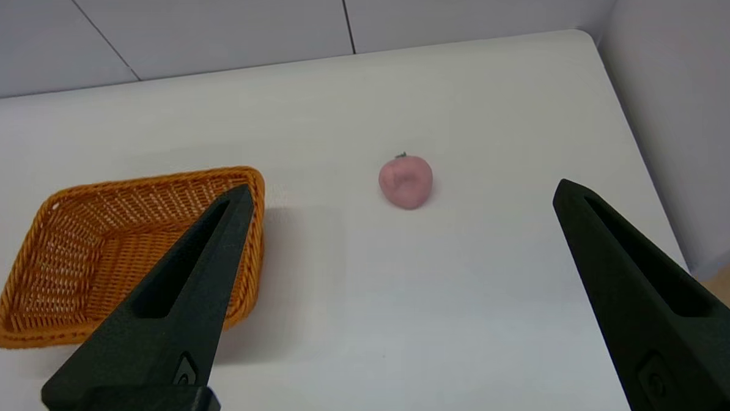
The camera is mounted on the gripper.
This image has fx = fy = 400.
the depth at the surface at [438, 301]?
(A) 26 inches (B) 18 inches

B

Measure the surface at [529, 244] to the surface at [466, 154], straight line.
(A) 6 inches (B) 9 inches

A

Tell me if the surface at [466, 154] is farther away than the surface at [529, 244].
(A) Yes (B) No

A

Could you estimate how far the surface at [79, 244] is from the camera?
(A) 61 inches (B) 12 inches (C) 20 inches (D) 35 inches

C

